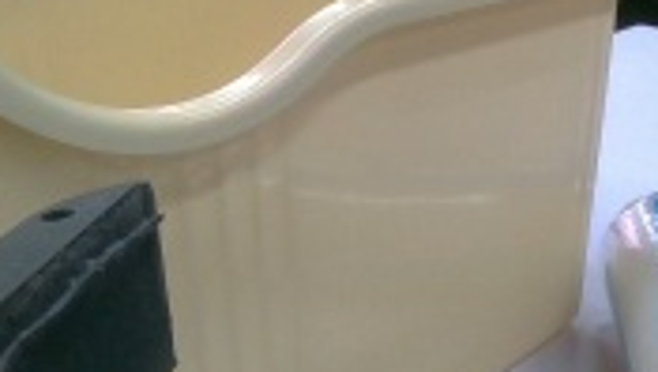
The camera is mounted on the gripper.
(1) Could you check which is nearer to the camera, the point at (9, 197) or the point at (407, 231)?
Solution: the point at (9, 197)
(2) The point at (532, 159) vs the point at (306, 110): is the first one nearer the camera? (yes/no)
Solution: no
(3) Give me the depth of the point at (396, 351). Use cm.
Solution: 25.5 centimetres
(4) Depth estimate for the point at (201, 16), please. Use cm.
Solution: 33.7 centimetres
